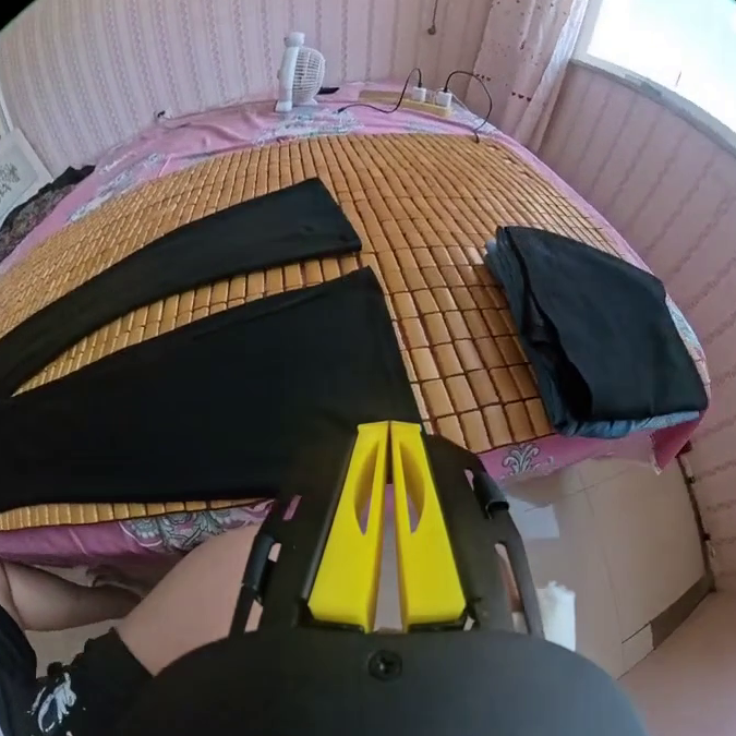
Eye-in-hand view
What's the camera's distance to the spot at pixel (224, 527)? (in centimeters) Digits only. 26.2
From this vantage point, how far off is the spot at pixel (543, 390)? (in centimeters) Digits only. 29.3
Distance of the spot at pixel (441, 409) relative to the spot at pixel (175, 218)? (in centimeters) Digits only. 63.1
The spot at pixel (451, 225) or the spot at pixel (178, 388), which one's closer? spot at pixel (178, 388)
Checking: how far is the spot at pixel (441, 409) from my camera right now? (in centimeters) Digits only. 29.5
